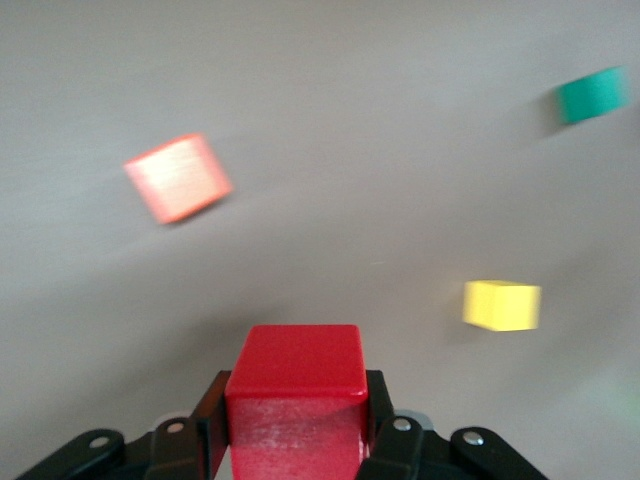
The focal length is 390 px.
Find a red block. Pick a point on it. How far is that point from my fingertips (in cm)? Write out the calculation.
Where the fingertips would meet: at (298, 390), depth ≈ 16.4 cm
Red block: at (296, 394), depth ≈ 13.5 cm
Forward = object depth - fingertip depth = 13.5 - 16.4 = -2.9 cm
Right of the fingertips ≈ 0.1 cm
Down from the fingertips ≈ -1.0 cm
Total distance = √(forward² + right² + down²) = √((-2.9)² + 0.1² + (-1.0)²) = 3.1 cm
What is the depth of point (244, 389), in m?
0.14
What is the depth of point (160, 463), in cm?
9.4
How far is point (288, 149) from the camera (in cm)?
36.2
